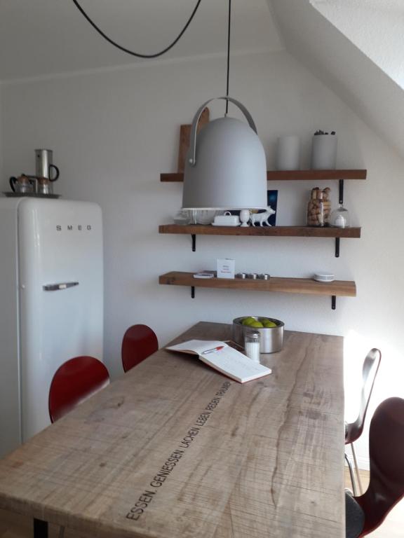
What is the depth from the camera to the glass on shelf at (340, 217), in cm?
247.3
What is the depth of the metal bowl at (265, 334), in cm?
219.9
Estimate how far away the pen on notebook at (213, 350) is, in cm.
210.2
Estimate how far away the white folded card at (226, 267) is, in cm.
267.2
